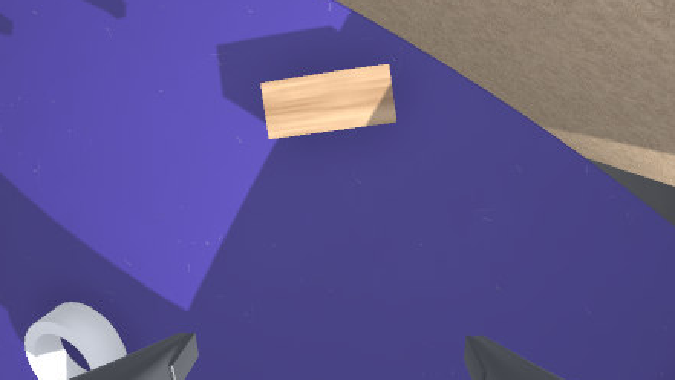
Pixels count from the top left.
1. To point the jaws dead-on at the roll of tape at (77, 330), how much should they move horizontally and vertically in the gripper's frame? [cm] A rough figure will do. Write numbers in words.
left twenty-five centimetres / down twelve centimetres
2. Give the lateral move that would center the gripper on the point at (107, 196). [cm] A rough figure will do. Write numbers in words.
left twenty-two centimetres
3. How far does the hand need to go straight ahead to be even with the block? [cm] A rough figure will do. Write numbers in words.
seventeen centimetres
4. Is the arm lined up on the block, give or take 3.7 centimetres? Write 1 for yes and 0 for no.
0
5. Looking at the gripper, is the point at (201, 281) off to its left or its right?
left
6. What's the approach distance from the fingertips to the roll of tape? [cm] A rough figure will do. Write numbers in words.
nineteen centimetres
